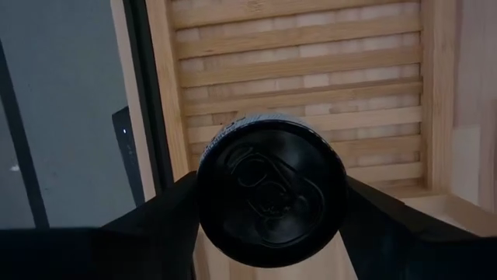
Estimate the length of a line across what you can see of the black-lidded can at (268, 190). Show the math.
Actual size ≈ 5.3 cm
Edge pixels: (200, 195), (346, 185)
Apparent size = √((346 − 200)² + (195 − 185)²) = 146 px
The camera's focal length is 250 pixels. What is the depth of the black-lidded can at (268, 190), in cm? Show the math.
Depth = focal length × actual size / apparent size = 250 × 5.3 / 146 = 9.1 cm
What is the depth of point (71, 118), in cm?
108.1
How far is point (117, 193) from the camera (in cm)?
111.6
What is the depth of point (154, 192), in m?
0.25
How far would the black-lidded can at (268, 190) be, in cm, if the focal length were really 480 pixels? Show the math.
Depth = focal length × actual size / apparent size = 480 × 5.3 / 146 = 17.4 cm
